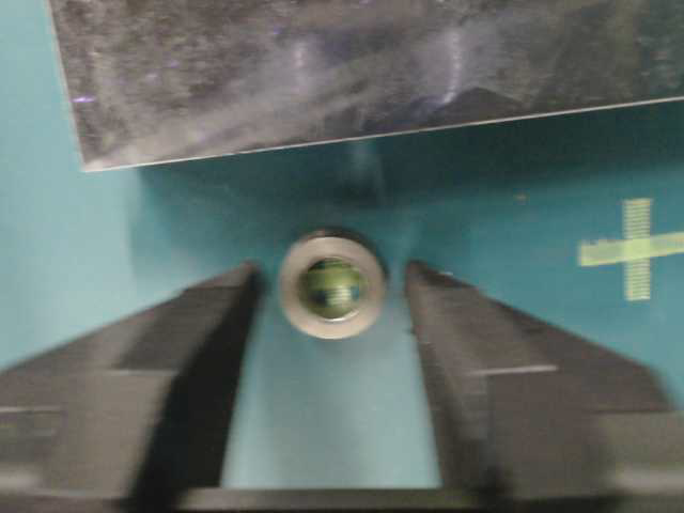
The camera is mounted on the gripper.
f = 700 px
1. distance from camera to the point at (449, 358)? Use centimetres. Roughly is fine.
11 cm
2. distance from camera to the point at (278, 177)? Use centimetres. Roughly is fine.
16 cm
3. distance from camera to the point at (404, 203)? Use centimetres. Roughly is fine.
16 cm
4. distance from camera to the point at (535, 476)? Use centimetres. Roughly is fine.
8 cm
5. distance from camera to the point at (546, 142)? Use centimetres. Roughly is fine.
16 cm
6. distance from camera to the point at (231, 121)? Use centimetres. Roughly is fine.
13 cm
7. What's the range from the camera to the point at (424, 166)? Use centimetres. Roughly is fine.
16 cm
